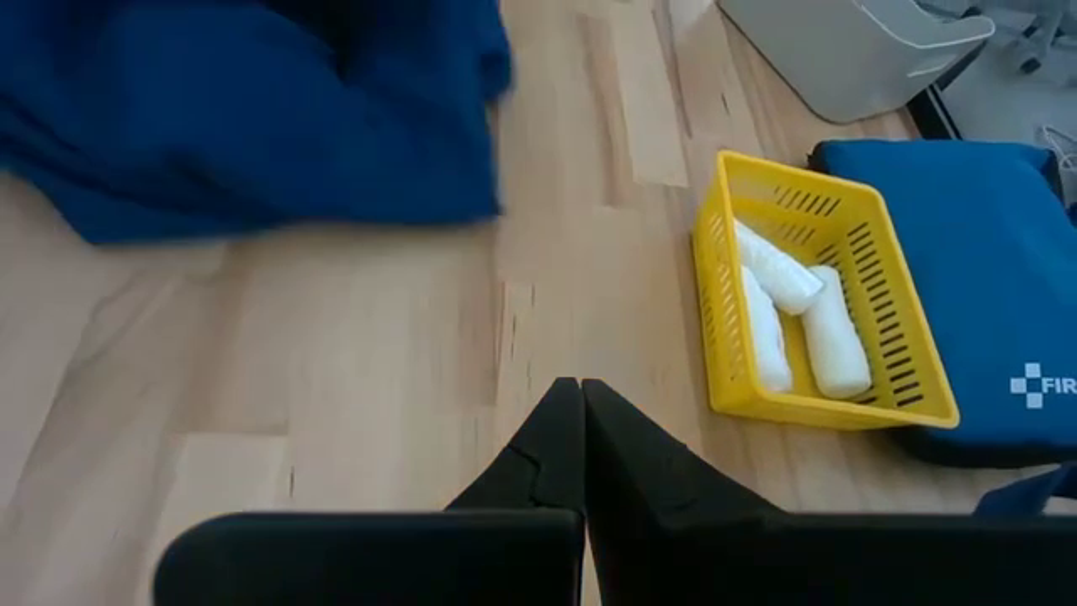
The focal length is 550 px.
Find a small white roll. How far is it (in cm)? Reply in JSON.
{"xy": [835, 347], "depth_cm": 29.5}
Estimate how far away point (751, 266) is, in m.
0.31
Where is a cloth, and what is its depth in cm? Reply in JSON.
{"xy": [204, 120], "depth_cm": 24.3}
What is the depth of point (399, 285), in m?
0.28
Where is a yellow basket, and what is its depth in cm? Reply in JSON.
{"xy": [817, 212], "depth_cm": 34.1}
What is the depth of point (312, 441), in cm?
23.8
